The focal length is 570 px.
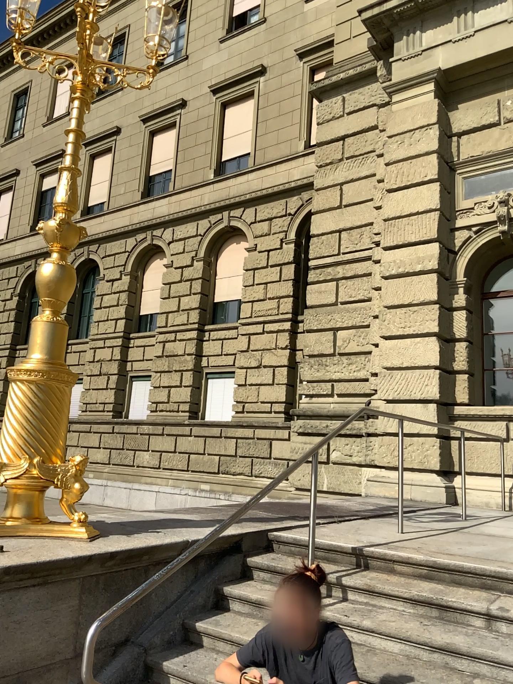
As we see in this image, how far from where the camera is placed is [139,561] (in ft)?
11.3

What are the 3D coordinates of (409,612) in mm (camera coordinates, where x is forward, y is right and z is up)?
(3238, 872, -1576)

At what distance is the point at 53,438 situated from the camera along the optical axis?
348cm

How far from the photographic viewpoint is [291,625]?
2.29 m

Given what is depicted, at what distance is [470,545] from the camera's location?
410 centimetres

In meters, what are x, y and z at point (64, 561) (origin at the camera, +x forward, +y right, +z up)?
(2.94, -0.99, -1.17)

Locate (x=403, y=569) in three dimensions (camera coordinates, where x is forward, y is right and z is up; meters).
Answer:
(3.71, 0.97, -1.53)

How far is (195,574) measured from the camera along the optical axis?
3.80 metres

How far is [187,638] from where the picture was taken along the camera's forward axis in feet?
11.4

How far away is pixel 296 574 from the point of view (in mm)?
2273

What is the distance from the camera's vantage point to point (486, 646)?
2857 mm

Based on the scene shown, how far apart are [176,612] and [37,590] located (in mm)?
975

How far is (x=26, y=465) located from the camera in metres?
3.35

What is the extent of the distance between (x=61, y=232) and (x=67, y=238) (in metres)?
0.05
